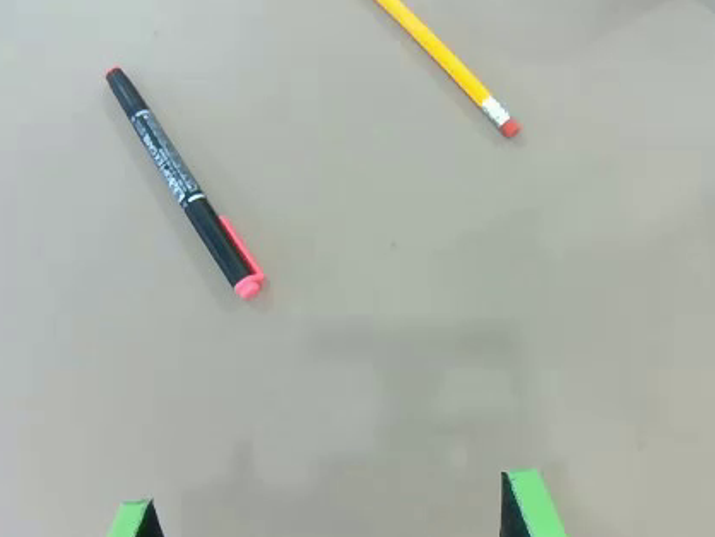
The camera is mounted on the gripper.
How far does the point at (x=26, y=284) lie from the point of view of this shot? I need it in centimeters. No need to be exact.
27 cm
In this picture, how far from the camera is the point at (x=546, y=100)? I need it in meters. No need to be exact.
0.26 m
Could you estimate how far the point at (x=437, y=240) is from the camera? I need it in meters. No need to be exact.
0.25 m
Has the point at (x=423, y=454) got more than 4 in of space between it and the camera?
yes
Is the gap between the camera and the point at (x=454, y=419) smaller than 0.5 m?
yes
